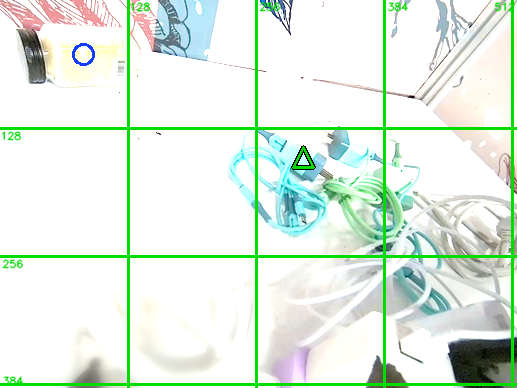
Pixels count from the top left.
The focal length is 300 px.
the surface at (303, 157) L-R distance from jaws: Right by 3.2 inches.
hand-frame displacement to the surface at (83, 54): Left by 5.4 inches, up by 3.2 inches, forward by 10.1 inches.
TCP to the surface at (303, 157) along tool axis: 9.8 inches.
